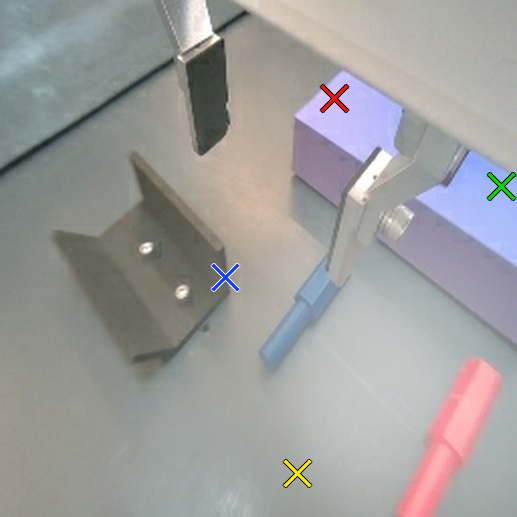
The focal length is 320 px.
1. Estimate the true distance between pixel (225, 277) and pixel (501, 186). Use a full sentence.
The Euclidean distance from pixel (225, 277) to pixel (501, 186) measures 8.6 in.
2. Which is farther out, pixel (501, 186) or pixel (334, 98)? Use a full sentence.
Comparing pixel (334, 98) and pixel (501, 186), the more distant object is pixel (334, 98).
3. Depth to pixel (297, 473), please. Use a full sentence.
The range from the camera to pixel (297, 473) is 8.0 in.
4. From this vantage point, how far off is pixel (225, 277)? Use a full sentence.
Seen from the camera, pixel (225, 277) lies at a depth of 9.9 in.
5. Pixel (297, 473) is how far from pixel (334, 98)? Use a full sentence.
A string stretched from pixel (334, 98) to pixel (297, 473) would measure 9.6 in.
